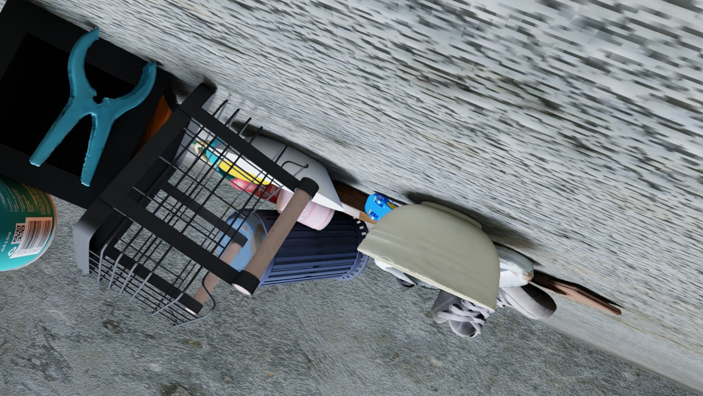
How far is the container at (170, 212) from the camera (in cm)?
48.6
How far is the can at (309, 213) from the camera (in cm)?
80.4
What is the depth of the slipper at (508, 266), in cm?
69.5
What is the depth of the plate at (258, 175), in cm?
60.1
